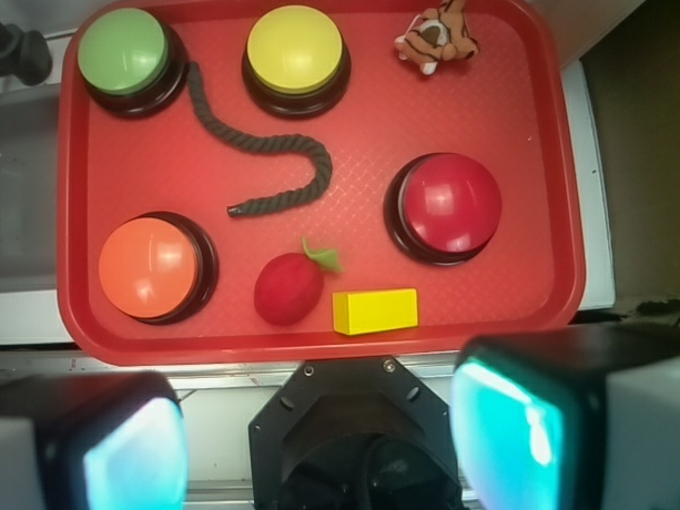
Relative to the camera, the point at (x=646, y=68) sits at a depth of 0.262 m.
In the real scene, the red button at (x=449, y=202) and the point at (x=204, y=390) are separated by 0.229 m, point to point.
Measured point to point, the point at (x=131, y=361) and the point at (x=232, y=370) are 0.075 m apart.
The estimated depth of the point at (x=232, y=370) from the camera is 0.272 m.
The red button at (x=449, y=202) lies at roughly 0.260 m from the camera.
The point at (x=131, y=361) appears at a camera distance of 0.258 m.
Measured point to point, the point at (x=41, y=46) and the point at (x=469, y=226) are 0.382 m apart.
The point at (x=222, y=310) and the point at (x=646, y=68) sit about 0.376 m from each other.
